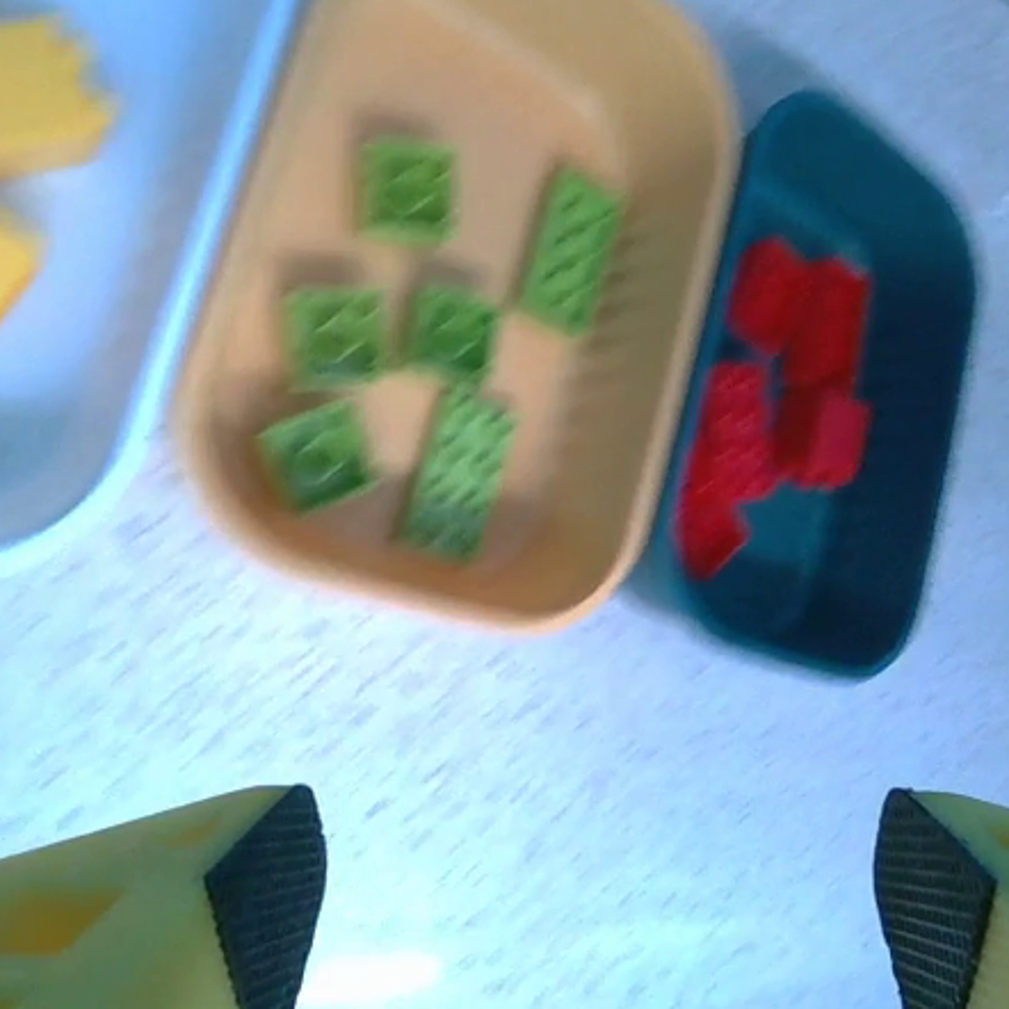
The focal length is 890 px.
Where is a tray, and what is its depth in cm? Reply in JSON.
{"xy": [482, 58], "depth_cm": 35.6}
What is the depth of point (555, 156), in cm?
37.7
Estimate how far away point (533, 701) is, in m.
0.38
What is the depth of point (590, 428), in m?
0.36
